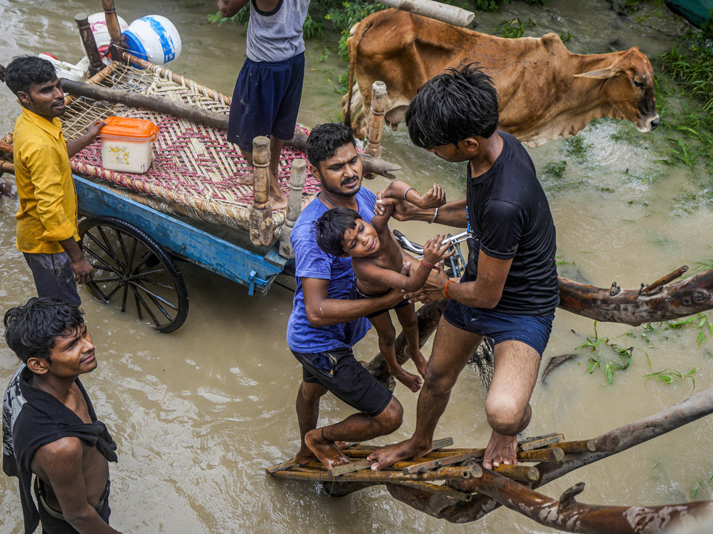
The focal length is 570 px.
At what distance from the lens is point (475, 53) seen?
582 centimetres

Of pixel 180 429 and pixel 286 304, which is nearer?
pixel 180 429

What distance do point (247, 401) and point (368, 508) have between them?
3.79 feet

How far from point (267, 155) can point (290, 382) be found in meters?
1.76

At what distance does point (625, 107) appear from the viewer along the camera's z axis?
585 centimetres

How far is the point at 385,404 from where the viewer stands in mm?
2854

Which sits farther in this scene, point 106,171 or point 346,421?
point 106,171

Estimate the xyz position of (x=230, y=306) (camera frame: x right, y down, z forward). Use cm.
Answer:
(-104, 33, 469)

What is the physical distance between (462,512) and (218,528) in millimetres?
1675

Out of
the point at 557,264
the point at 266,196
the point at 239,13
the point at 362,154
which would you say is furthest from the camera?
the point at 239,13

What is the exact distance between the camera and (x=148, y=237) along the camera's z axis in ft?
13.3

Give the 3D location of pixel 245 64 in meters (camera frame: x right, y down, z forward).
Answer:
(-0.74, -1.34, 3.76)

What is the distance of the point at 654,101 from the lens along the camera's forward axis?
569 centimetres

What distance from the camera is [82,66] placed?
18.8 feet

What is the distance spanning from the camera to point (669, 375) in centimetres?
435

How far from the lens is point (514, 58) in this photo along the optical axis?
227 inches

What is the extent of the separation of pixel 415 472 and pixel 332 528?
131cm

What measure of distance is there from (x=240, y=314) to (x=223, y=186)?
3.44ft

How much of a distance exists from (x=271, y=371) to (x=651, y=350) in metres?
3.05

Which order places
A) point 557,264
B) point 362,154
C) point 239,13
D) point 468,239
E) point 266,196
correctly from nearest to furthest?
point 468,239, point 266,196, point 362,154, point 557,264, point 239,13

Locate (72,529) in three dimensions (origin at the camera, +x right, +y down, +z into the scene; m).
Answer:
(-1.26, 1.16, 2.50)

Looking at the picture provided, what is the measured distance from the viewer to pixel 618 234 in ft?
18.8

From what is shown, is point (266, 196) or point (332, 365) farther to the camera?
point (266, 196)
